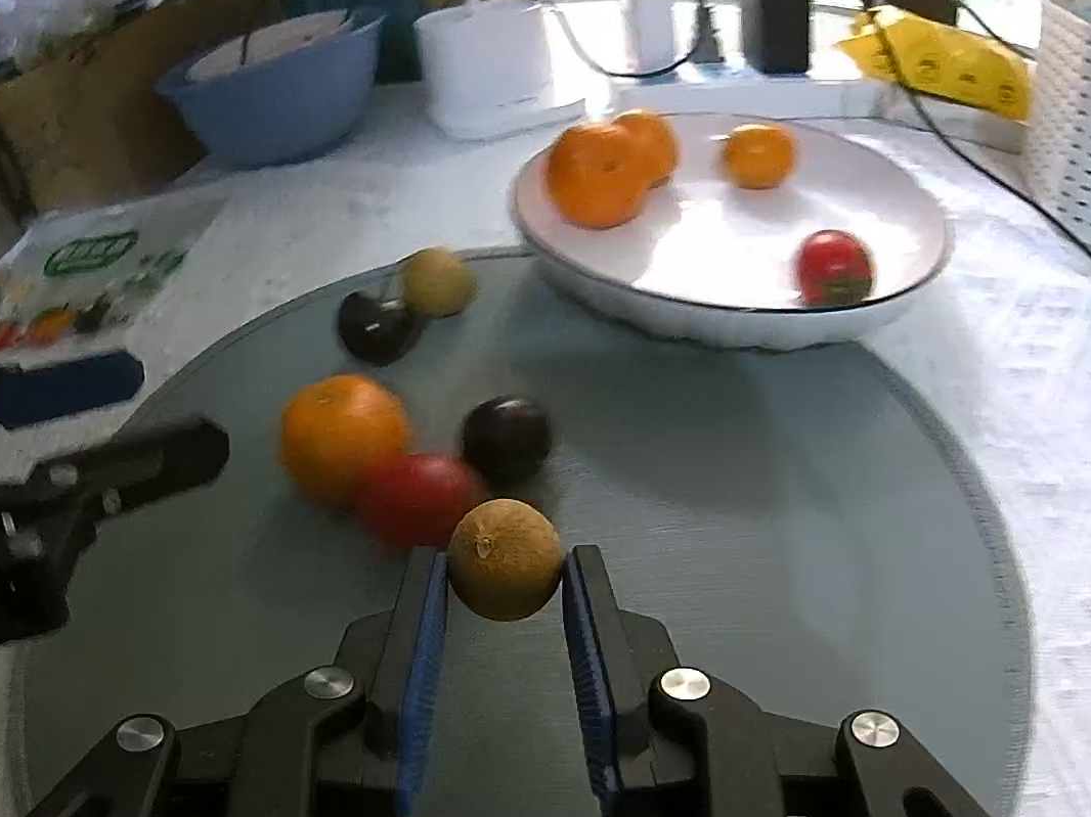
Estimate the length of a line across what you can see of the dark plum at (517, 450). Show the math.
Actual size ~ 2.5 cm
Edges: (477, 405), (540, 475)
Size in pixels = sqrt((540 - 477)**2 + (475 - 405)**2) = 94 px
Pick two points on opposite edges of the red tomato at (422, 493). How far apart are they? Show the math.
Actual size ~ 2.8 cm
Edges: (381, 540), (454, 457)
Size in pixels = sqrt((454 - 381)**2 + (540 - 457)**2) = 111 px
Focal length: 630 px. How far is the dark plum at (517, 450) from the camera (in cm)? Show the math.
Distance = focal length * actual size / size in pixels = 630 * 2.5 / 94 = 16.8 cm
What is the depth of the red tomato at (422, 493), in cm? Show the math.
Distance = focal length * actual size / size in pixels = 630 * 2.8 / 111 = 15.9 cm
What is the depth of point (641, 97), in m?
0.339
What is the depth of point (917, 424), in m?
0.167
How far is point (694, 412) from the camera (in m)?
0.187
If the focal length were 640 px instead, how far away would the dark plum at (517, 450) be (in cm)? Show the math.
Distance = focal length * actual size / size in pixels = 640 * 2.5 / 94 = 17.0 cm
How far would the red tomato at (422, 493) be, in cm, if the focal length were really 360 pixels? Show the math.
Distance = focal length * actual size / size in pixels = 360 * 2.8 / 111 = 9.1 cm
